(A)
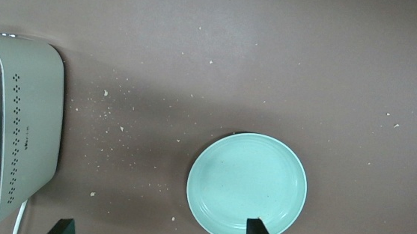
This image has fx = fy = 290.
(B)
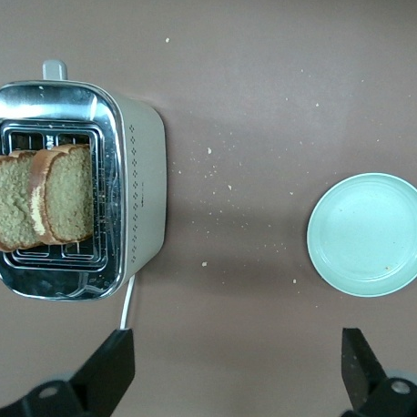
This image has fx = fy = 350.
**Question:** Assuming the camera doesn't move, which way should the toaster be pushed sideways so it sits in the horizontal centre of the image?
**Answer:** right

